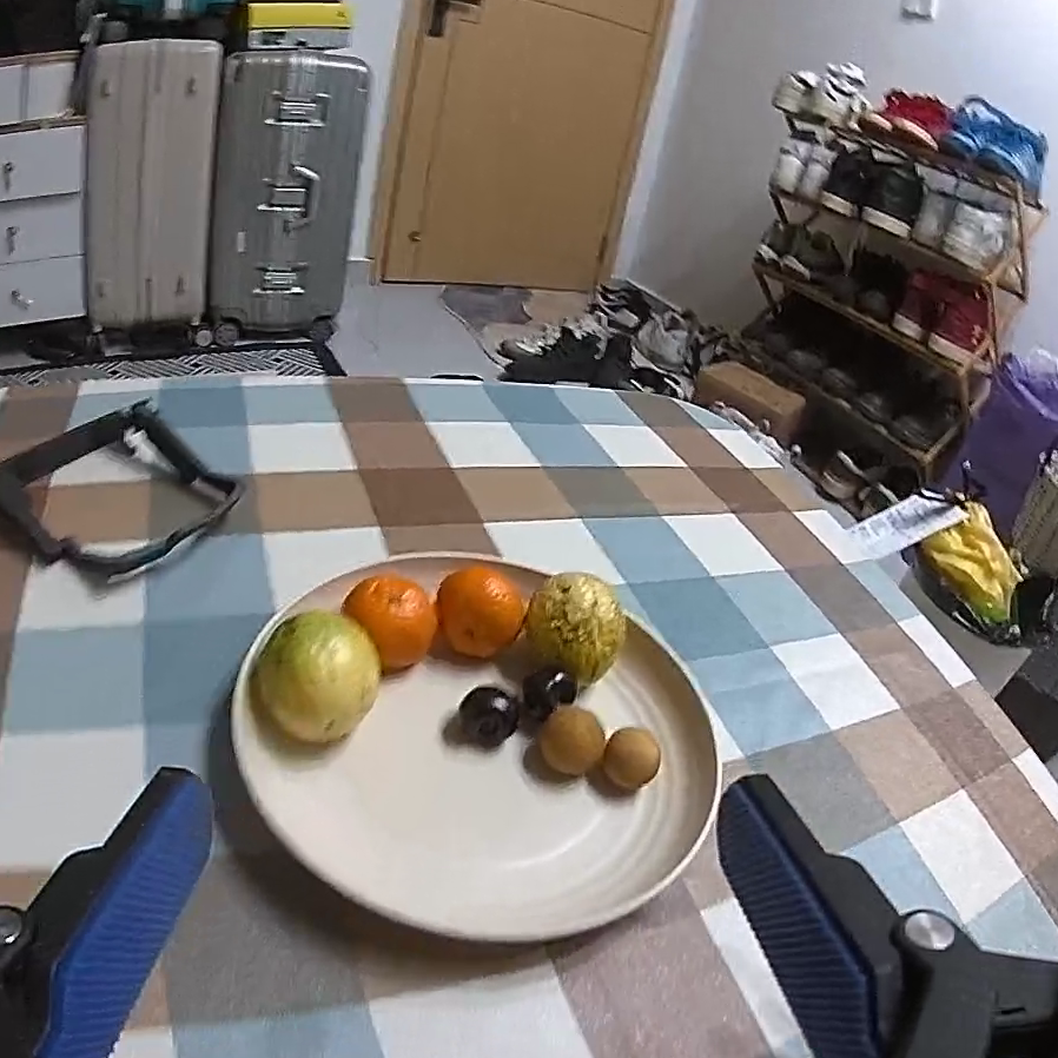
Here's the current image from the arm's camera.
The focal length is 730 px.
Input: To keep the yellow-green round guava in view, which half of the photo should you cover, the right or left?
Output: right
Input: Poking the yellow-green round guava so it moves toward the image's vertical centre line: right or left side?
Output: left
